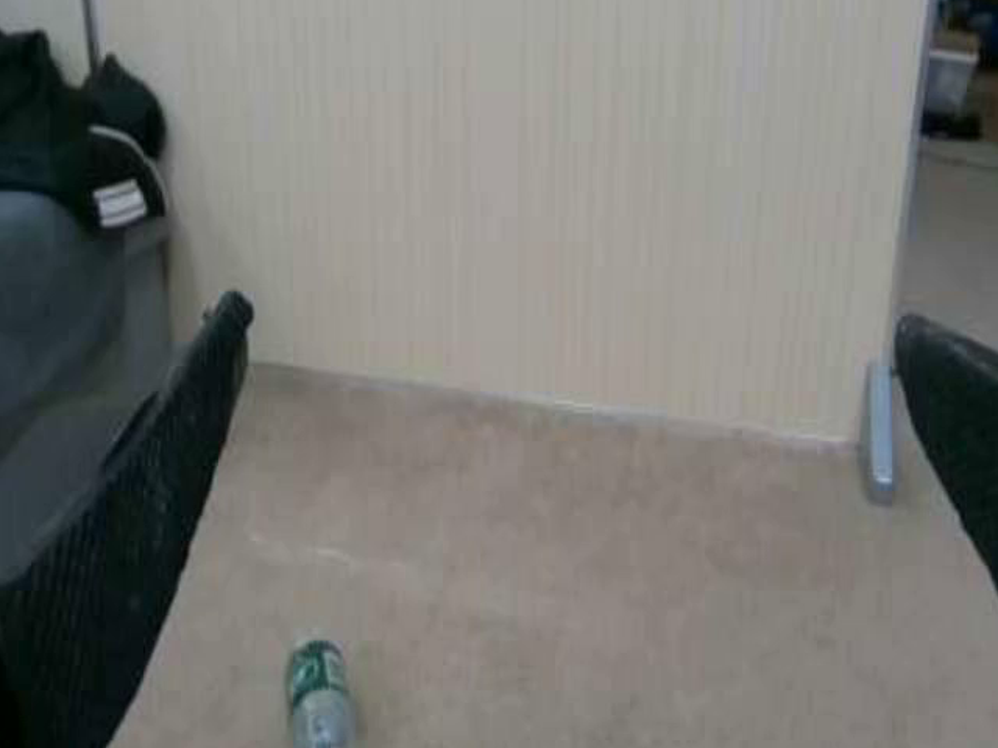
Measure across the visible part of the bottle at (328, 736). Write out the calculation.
Real size: about 5.3 cm
Edges: (293, 740), (354, 734)
Apparent size = sqrt((354 - 293)^2 + (740 - 734)^2) = 61 px
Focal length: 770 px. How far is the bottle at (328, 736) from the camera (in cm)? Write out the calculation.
Distance from the camera = focal length * real size / apparent size = 770 * 5.3 / 61 = 66.9 cm
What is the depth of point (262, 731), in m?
0.731
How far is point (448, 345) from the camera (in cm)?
130.1
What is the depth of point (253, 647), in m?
0.821
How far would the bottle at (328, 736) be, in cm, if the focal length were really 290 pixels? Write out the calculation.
Distance from the camera = focal length * real size / apparent size = 290 * 5.3 / 61 = 25.2 cm
